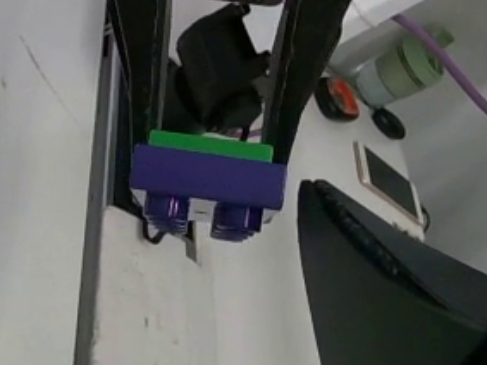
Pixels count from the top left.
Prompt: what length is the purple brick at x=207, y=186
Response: Looks like 31 mm.

